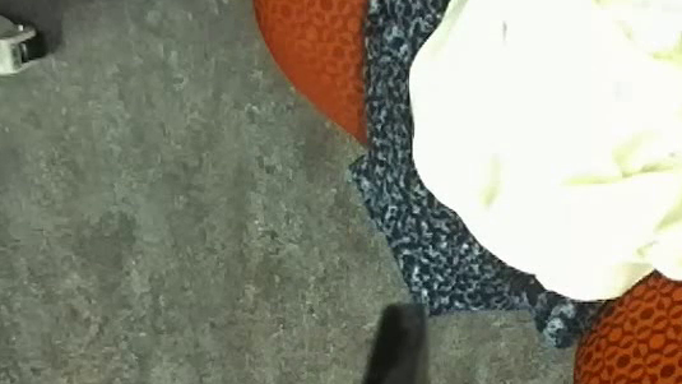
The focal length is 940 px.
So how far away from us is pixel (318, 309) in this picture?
166 cm
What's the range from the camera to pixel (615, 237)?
67 cm
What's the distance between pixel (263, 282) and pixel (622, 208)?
107 cm
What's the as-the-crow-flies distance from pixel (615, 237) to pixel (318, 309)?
103 cm
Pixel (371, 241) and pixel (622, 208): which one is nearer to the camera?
Pixel (622, 208)
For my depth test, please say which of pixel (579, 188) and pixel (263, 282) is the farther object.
Pixel (263, 282)
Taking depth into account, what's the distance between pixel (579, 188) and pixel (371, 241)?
92 cm
